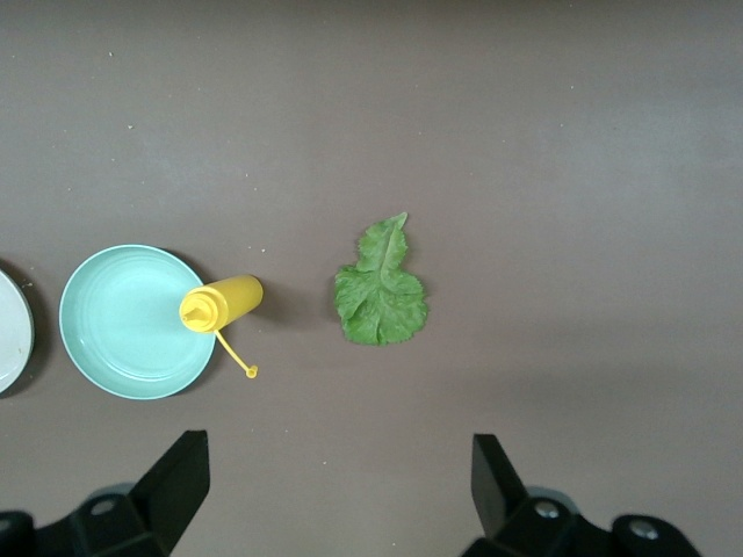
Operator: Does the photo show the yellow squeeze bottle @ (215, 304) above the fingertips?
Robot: yes
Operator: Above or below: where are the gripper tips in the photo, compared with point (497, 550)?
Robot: above
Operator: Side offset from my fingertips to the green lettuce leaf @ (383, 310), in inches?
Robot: right: 1.0 in
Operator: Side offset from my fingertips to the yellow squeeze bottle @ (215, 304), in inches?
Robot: left: 5.5 in
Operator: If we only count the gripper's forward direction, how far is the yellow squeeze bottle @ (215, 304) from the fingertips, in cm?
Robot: about 26.8 cm
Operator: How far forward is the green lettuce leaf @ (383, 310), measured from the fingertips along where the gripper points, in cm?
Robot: about 40.3 cm
